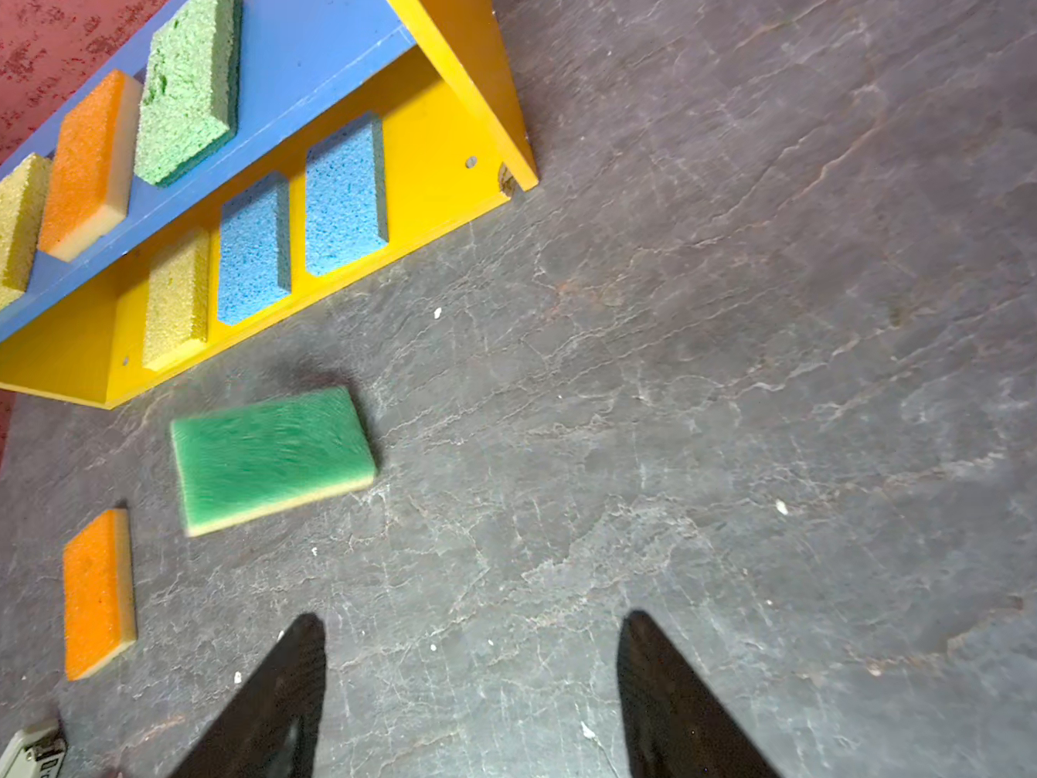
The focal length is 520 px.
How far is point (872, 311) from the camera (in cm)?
24.7
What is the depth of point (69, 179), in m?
0.355
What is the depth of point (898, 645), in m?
0.211
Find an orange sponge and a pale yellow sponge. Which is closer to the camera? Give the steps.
Orange sponge: at (88, 176), depth ≈ 34.1 cm
Pale yellow sponge: at (175, 331), depth ≈ 48.9 cm
Compare the depths: 34.1 < 48.9
Closer to the camera: orange sponge
